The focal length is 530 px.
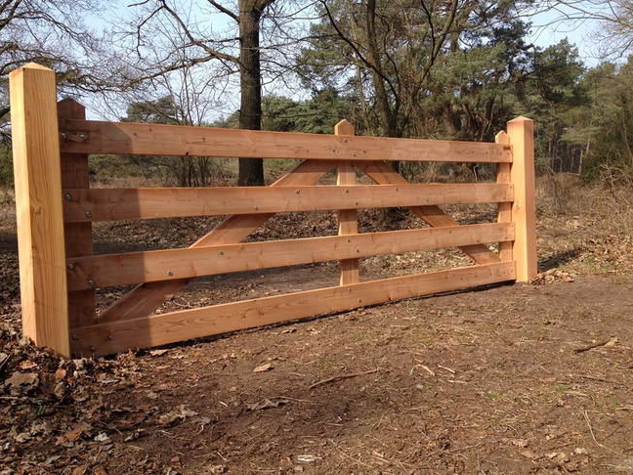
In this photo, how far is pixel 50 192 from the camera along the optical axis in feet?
10.8

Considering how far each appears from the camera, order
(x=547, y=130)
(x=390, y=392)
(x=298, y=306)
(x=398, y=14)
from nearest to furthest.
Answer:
(x=390, y=392) → (x=298, y=306) → (x=398, y=14) → (x=547, y=130)

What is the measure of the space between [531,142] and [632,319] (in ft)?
7.86

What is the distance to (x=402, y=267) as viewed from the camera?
7.48 metres

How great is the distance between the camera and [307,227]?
11.0 meters

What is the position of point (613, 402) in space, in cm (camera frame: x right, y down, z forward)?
(165, 91, 295)

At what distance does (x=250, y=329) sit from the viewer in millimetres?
4383

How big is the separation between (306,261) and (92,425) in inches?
89.2

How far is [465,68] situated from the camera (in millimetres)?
20774

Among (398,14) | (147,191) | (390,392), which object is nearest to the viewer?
(390,392)

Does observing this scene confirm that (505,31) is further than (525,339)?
Yes

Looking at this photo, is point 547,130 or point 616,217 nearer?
point 616,217

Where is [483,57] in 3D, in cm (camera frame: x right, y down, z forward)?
(660, -714, 2103)

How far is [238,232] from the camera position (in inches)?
167

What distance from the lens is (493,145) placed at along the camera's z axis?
5.94 m

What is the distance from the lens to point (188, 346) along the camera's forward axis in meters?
4.02

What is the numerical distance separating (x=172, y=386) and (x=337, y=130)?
269 cm

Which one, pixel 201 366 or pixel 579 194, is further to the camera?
pixel 579 194

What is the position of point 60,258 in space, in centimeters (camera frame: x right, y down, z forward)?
(-160, 13, 332)

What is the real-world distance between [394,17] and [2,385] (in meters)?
10.2

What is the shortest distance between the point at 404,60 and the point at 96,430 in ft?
34.1

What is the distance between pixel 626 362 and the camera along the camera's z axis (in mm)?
3569

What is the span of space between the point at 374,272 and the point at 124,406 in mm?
4602
